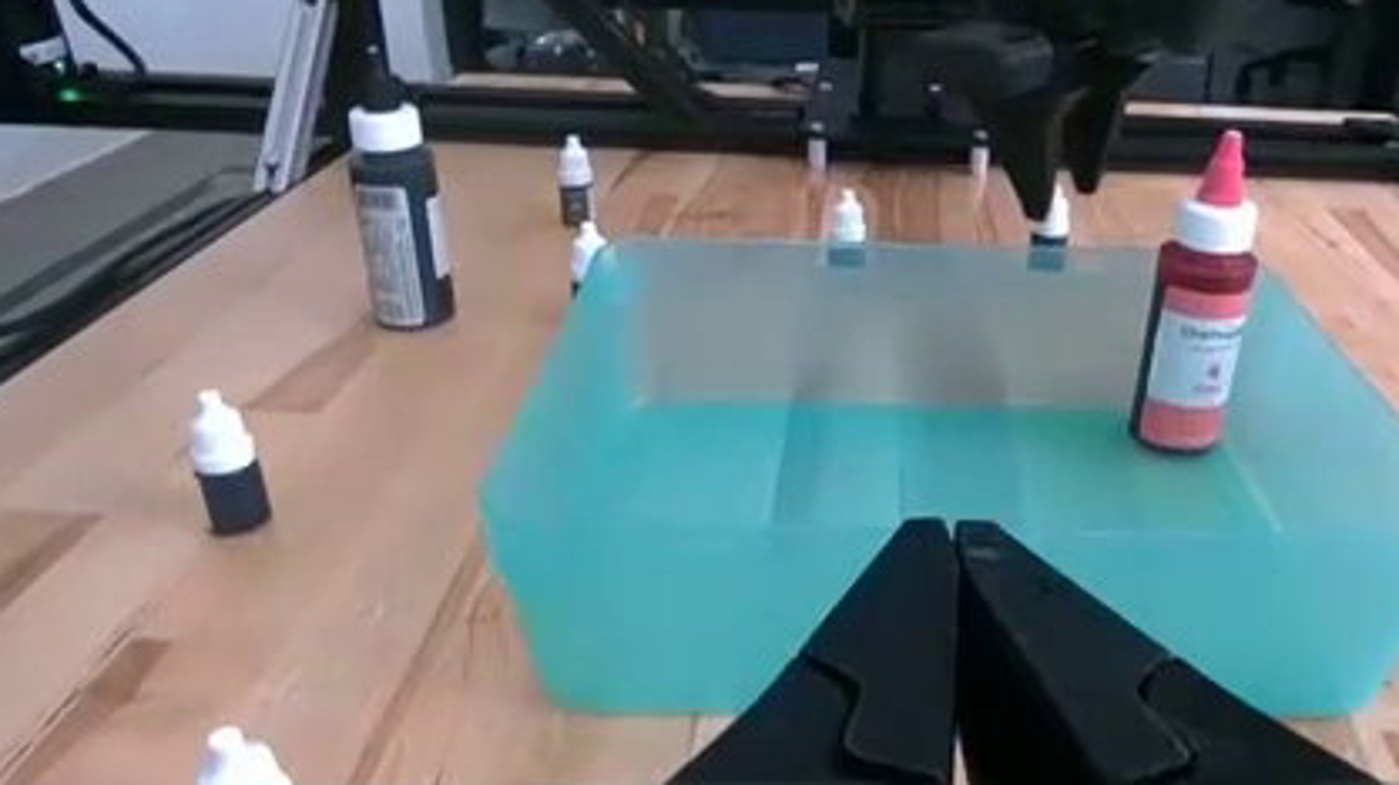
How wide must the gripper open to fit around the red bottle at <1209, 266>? 1.3 in
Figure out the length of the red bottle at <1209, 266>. 4.6 in
